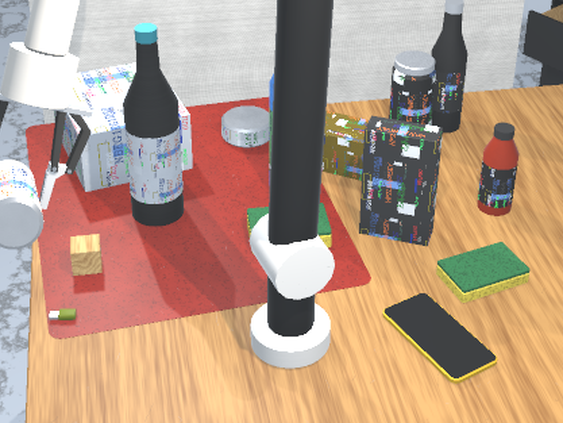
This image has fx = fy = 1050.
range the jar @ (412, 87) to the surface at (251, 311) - 0.50 m.
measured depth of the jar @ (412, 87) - 1.68 m.
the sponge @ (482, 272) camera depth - 1.43 m.
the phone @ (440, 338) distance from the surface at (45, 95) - 0.60 m.
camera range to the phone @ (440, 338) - 1.35 m.
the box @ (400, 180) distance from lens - 1.47 m.
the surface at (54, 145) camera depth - 1.07 m.
